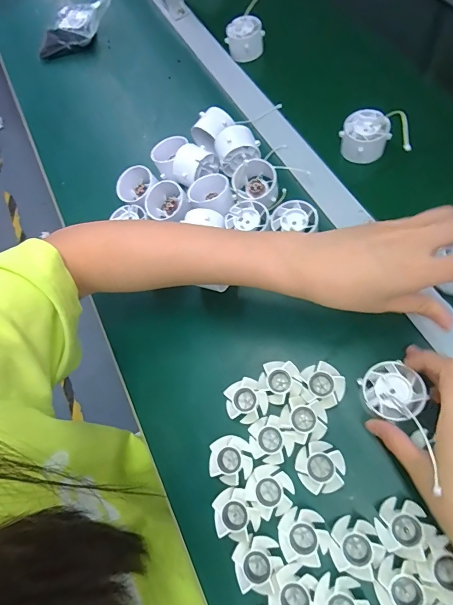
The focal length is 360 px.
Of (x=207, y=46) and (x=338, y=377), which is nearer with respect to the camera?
(x=338, y=377)

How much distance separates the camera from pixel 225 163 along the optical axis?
1.422ft

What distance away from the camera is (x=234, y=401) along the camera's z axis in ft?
1.175

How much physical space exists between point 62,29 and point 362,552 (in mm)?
834

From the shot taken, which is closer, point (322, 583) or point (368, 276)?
point (368, 276)

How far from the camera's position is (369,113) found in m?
0.429

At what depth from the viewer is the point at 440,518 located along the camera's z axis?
24.0 cm

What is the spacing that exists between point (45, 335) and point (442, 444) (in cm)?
30.2

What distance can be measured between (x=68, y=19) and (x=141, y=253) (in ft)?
1.868

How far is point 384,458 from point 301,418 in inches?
3.12

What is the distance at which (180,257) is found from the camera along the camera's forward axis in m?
0.302

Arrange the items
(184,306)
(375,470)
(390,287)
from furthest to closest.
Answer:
1. (184,306)
2. (375,470)
3. (390,287)

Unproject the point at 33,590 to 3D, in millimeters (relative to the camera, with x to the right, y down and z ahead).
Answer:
(-107, 159, 200)

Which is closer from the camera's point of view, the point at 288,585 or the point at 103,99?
the point at 288,585

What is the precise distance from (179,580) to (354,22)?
818mm

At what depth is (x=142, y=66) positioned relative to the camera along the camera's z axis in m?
0.550

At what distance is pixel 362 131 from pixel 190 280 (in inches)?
11.37

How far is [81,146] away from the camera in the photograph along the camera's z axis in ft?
2.081

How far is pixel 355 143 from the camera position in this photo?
1.401ft

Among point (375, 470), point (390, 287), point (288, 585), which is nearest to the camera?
point (390, 287)

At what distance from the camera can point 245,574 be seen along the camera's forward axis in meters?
0.301

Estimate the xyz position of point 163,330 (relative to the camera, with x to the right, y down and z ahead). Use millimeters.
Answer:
(-76, 33, 433)

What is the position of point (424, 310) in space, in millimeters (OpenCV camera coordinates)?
(154, 6, 280)
